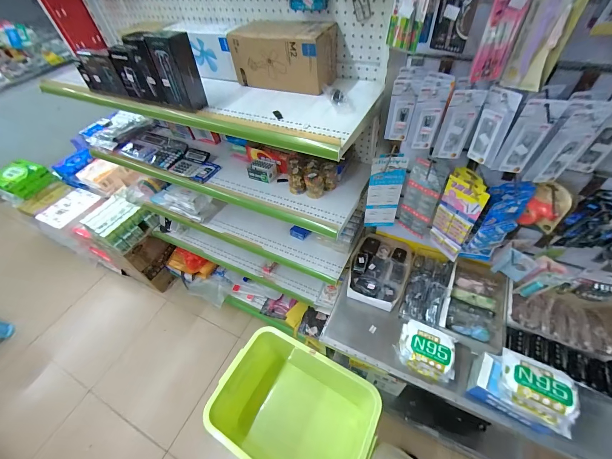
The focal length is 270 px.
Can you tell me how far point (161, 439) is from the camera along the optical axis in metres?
1.410

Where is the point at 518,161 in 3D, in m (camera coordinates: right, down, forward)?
(0.434, -0.138, 0.557)

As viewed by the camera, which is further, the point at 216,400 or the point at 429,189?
the point at 216,400

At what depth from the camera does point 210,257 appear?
171.0cm

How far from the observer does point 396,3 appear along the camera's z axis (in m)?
0.465

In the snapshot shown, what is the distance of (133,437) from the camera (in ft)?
4.835

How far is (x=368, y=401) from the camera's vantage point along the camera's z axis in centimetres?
108.7

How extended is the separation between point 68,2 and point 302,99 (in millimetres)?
1132

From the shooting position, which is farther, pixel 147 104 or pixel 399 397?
pixel 399 397

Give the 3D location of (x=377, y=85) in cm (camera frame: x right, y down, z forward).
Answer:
(20.2, -40.8, 77.5)

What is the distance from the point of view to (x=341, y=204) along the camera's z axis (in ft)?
2.896

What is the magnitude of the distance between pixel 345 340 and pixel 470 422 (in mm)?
782

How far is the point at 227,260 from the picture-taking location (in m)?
1.557

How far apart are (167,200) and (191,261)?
58.7 cm

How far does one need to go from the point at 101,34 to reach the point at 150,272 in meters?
1.273

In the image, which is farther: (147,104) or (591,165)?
(147,104)

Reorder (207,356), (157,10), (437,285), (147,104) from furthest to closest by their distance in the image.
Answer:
(207,356) → (157,10) → (437,285) → (147,104)

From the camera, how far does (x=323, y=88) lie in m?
0.758

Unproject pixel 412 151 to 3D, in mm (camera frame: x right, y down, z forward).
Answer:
(292, -214, 752)

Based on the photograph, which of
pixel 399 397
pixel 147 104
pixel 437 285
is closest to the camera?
pixel 147 104

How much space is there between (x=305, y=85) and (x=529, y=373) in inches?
36.22

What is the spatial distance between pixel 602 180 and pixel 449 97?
1.352 feet

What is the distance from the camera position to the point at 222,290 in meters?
1.738
